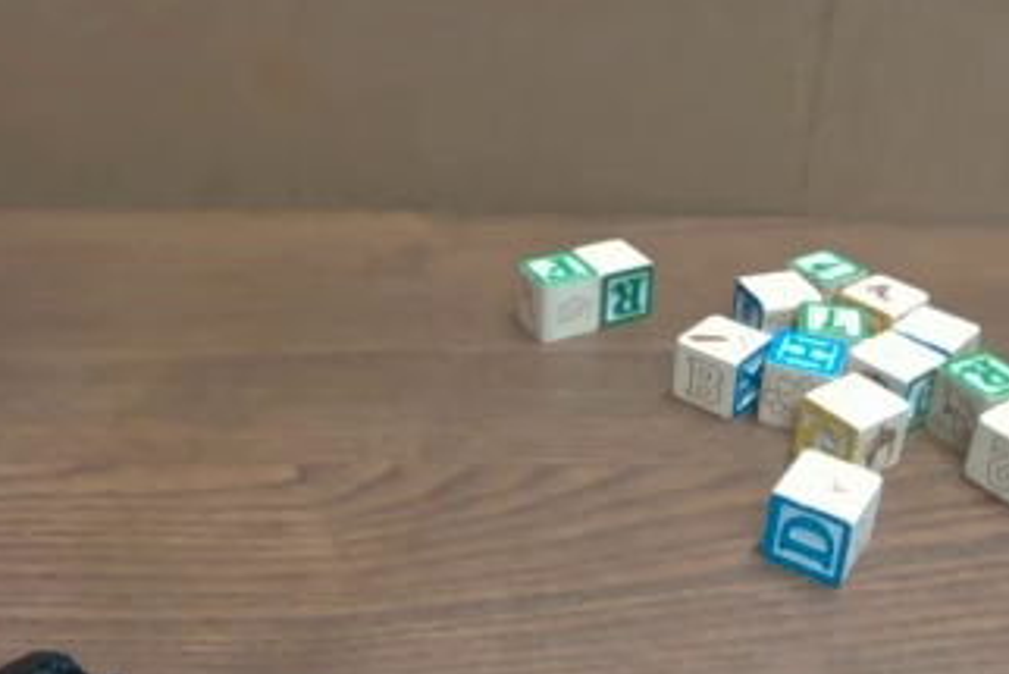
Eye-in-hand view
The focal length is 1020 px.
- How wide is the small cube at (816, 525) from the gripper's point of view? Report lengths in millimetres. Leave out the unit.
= 34
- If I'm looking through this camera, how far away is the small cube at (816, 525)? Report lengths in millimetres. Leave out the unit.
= 342
